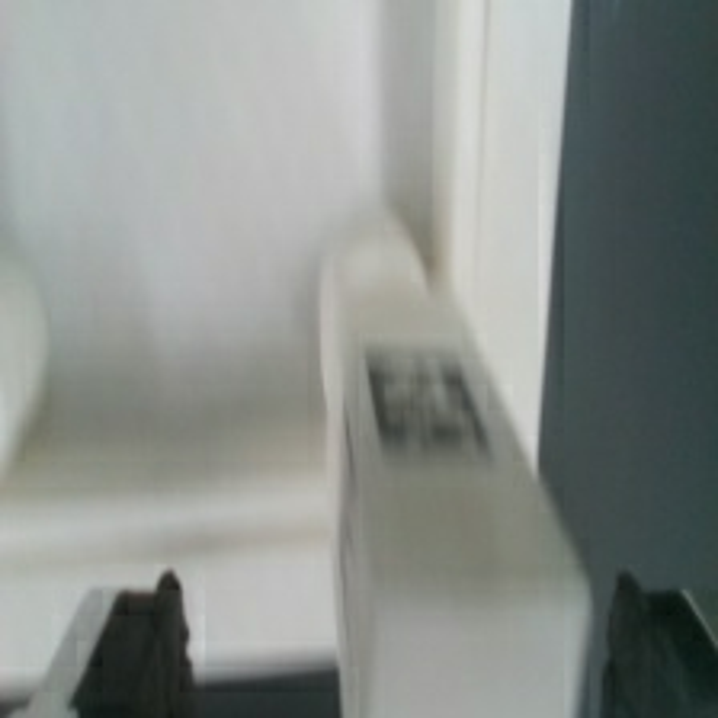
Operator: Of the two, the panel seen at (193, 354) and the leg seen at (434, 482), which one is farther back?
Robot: The panel
